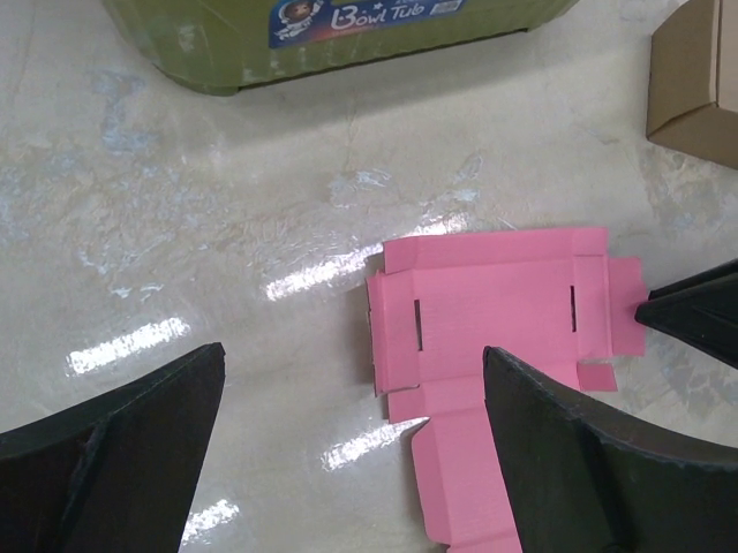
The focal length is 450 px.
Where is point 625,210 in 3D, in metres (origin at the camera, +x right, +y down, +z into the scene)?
(0.203, -0.057, 0.364)

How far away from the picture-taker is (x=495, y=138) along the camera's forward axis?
1.124ft

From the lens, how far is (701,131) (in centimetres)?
35.2

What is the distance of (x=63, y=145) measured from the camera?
271mm

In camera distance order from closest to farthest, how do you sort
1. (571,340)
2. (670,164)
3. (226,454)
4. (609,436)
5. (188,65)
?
(609,436) → (188,65) → (226,454) → (571,340) → (670,164)

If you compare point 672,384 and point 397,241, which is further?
point 672,384

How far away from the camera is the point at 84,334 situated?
0.261m

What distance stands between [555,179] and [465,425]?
0.659ft

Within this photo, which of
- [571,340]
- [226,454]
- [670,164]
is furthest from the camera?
[670,164]

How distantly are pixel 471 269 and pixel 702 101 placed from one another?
0.690 ft

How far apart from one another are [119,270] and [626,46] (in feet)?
1.433

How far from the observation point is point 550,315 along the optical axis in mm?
335

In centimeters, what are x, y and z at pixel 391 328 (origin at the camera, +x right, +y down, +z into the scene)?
(1.0, 3.3, 30.5)

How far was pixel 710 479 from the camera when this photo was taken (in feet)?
0.160

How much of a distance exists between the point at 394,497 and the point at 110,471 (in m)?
0.243

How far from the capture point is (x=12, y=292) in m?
0.255

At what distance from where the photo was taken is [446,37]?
303 millimetres

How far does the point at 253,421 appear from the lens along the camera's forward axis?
10.92 inches

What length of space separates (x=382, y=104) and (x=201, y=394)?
0.850 feet

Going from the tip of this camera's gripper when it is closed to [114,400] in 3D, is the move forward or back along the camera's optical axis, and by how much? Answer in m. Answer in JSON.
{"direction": "back", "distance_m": 0.055}

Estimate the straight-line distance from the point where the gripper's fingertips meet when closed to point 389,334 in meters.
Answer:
0.157

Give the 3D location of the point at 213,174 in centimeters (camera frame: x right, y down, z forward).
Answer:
(-10.5, -6.8, 29.0)

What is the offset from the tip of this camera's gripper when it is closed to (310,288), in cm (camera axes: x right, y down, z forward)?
(-3.5, -1.9, 14.7)

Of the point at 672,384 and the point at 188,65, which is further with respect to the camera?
the point at 672,384

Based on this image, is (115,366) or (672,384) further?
(672,384)

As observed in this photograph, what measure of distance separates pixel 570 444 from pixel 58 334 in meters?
0.282

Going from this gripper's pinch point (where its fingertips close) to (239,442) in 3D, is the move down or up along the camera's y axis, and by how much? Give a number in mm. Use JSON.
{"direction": "down", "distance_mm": 75}
